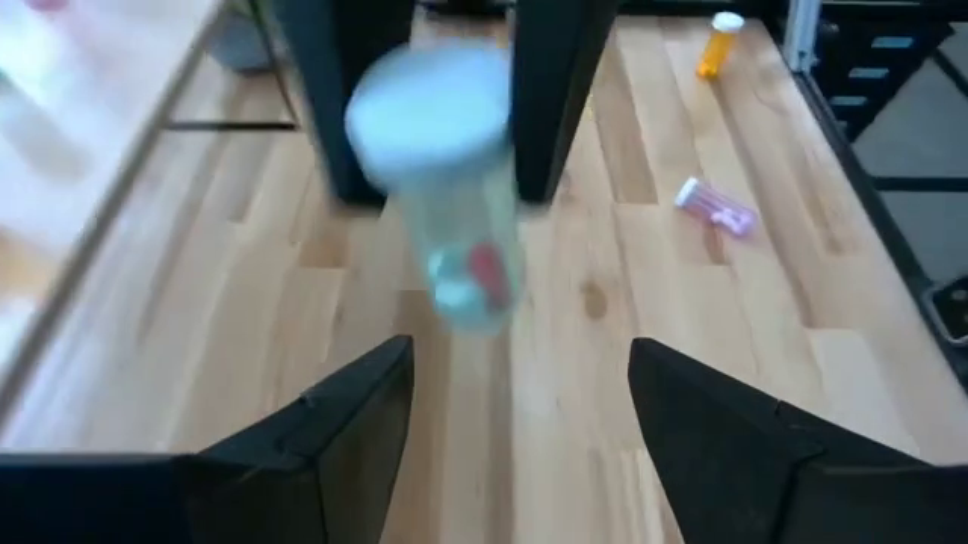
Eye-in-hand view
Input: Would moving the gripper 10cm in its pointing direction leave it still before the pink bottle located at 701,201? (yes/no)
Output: yes
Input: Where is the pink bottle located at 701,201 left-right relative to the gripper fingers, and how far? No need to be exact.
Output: 17cm right
